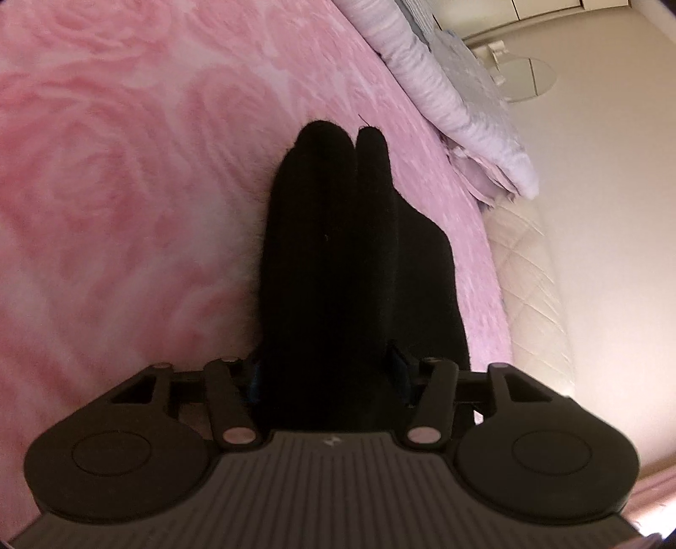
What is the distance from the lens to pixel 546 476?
0.040 m

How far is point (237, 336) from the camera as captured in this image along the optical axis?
137 millimetres

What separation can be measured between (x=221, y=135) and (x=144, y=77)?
2.39 inches

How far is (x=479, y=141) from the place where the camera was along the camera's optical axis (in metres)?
0.838

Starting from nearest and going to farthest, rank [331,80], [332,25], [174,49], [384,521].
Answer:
[384,521]
[174,49]
[331,80]
[332,25]

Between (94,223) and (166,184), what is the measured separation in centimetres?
4.2

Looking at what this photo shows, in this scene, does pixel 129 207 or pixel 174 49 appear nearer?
pixel 129 207

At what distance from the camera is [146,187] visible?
11.6 cm

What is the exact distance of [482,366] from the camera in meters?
0.578

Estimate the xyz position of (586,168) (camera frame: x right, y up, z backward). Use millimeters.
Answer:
(1326, 526, -1172)

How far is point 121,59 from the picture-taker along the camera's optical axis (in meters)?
0.111

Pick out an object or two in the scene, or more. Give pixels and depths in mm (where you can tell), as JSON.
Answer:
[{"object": "black garment", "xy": [338, 262]}, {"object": "pink blanket", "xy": [126, 168], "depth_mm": 109}]

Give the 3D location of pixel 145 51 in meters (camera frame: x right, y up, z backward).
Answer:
(-0.108, 0.126, -0.125)

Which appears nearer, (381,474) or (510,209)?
(381,474)

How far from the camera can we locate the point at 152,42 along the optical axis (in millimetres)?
130

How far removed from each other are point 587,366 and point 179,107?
1.586m

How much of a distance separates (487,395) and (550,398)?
2.0 centimetres

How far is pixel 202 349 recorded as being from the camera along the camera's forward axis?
0.120 meters
